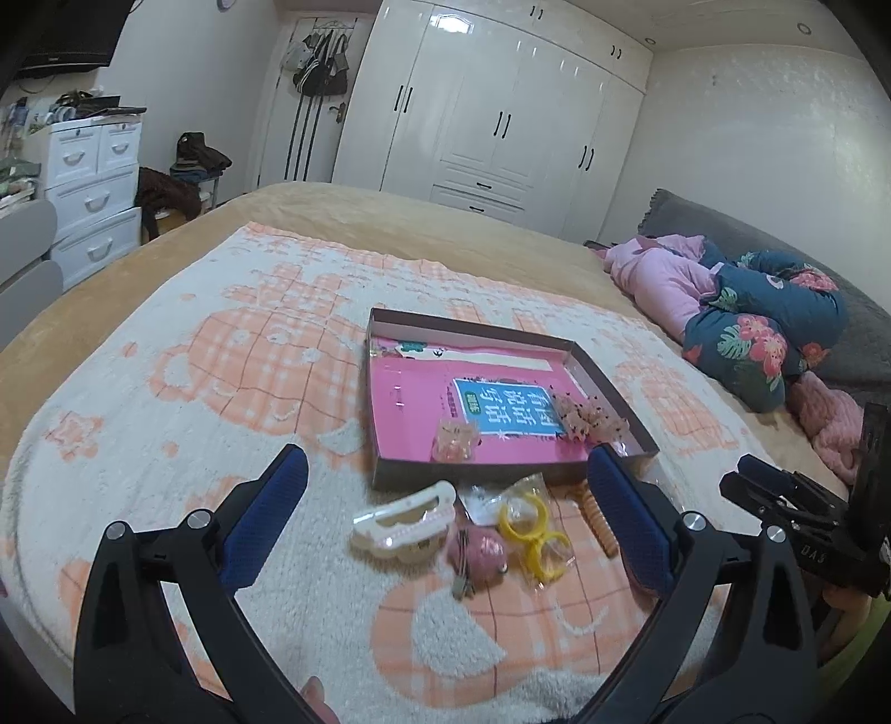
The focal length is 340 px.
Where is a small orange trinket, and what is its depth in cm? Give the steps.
Location: (455, 440)
Endpoints: (435, 436), (474, 448)
Size in pixels = √((474 − 435)² + (448 − 436)²) = 41 px
Real size ≈ 3.4 cm
Depth = focal length × real size / size in pixels = 340 × 3.4 / 41 = 28.2 cm
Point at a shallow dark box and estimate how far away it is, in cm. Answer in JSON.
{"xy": [602, 379], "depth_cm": 43.3}
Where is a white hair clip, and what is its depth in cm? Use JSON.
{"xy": [404, 521], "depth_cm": 20.1}
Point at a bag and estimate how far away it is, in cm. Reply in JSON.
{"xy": [532, 527], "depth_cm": 21.8}
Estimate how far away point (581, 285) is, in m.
0.993
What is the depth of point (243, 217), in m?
0.717
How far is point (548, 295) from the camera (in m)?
0.784
